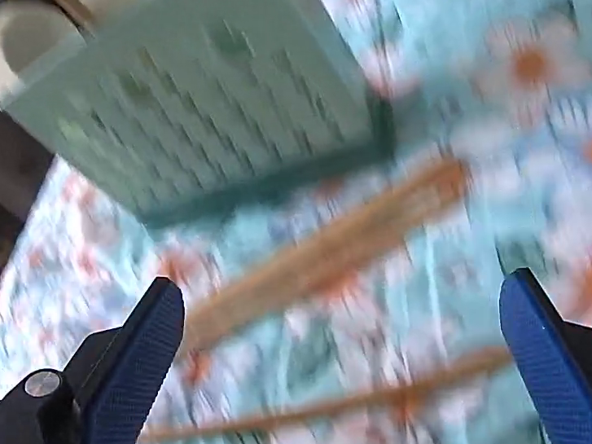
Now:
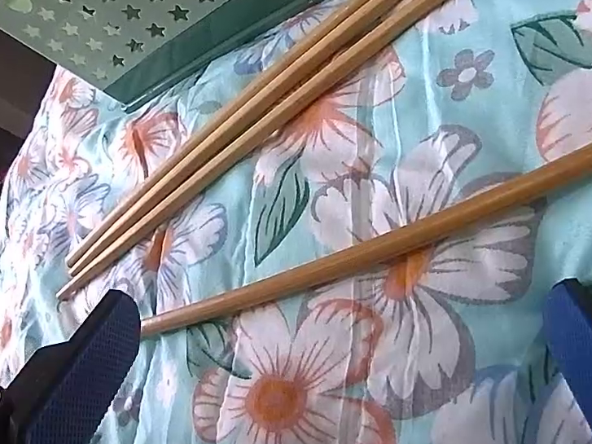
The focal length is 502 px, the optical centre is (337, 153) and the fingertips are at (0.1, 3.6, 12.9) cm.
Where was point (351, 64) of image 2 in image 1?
[370, 249]
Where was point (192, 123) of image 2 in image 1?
[227, 268]
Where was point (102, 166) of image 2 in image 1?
[127, 280]
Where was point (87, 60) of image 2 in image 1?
[126, 192]
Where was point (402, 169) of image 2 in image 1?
[408, 338]
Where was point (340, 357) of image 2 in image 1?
out of view
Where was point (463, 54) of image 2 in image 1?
[458, 255]
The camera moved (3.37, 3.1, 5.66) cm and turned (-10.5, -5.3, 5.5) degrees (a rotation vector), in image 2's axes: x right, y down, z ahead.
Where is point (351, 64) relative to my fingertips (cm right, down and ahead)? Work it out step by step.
In image 1: (370, 249)
Lens distortion: small
Without the rotation = (370, 249) rotated by (10.5, 5.3, -5.5) degrees = (421, 151)
Parallax in y = 151 − 64 = 87 px
Pixels from centre = 151 − 153 = -2 px
Depth = (focal length × move down − pixels from centre × move ahead) ÷ parallax = (502 × 3.1 − (-2) × 5.66) ÷ 87 = (1556.2 − (-11.32)) ÷ 87 = 1567.52 ÷ 87 = 18.0 cm
Right of the camera = (x − centre x) × depth ÷ focal length = (351 − 337) × 18.0 ÷ 502 = 0.5 cm
Down from the camera = (y − centre y) × depth ÷ focal length = (64 − 153) × 18.0 ÷ 502 = -3.2 cm
From the fingertips = (right, down, depth) − fingertips = (0.5, -3.2, 18.0) − (0.1, 3.6, 12.9) = (0.4, -6.8, 5.1) cm
Between the fingers? no
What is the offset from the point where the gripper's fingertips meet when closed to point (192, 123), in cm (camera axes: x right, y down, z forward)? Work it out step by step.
In image 1: (227, 268)
Lens distortion: small
Without the rotation = (227, 268) rotated by (10.5, 5.3, -5.5) degrees = (284, 181)
Parallax in x = 284 − 192 = 92 px
Pixels from centre = 284 − 337 = -53 px
Depth = (focal length × move right − pixels from centre × move ahead) ÷ parallax = (502 × 3.37 − (-53) × 5.66) ÷ 92 = (1691.74 − (-299.98)) ÷ 92 = 1991.72 ÷ 92 = 21.6 cm
Right of the camera ≈ -6.4 cm
Down from the camera ≈ -1.4 cm
From the fingertips = (right, down, depth) − fingertips = (-6.4, -1.4, 21.6) − (0.1, 3.6, 12.9) = (-6.5, -5.0, 8.7) cm
Between the fingers? no
